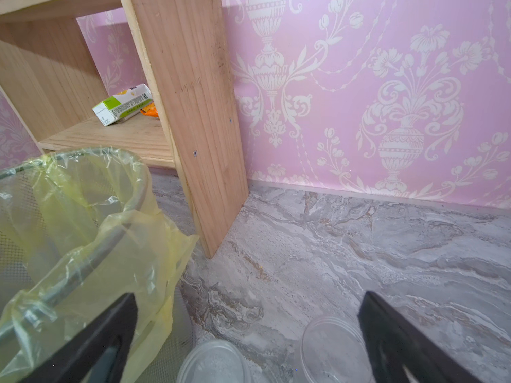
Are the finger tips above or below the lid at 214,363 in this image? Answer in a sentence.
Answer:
The finger tips appear above the lid at 214,363 in the image.
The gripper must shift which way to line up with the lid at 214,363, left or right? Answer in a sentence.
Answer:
To bring the tool in line with the lid at 214,363, nudge it left.
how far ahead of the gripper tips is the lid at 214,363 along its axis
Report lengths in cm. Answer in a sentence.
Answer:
Measured along the approach axis, the fingertips are short of the lid at 214,363 by 3.7 centimetres.
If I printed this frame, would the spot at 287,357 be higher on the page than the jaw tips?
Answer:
No.
